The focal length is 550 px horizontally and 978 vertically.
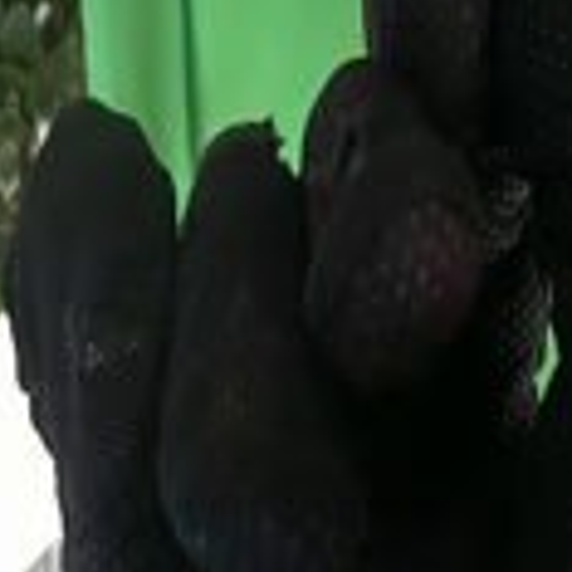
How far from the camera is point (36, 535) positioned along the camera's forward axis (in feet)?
10.34

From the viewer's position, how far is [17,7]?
2.62 meters

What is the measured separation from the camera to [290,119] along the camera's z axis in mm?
1150

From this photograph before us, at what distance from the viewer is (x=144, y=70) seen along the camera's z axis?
123.2cm

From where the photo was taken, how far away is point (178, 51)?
1228 millimetres

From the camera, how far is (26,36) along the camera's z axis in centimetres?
262.7

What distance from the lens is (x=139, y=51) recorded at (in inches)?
48.17
